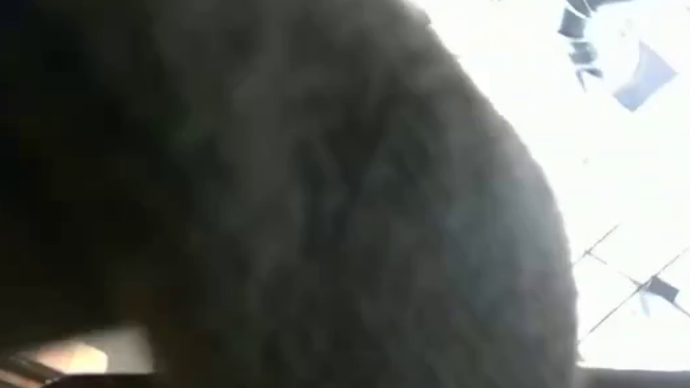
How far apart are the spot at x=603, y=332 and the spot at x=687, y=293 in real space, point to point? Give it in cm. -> 40.9 cm
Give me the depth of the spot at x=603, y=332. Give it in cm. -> 221.8 cm
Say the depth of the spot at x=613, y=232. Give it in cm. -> 215.7 cm
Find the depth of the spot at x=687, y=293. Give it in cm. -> 214.7 cm
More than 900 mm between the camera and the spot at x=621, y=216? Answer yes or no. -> yes
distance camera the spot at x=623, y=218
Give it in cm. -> 215.6 cm
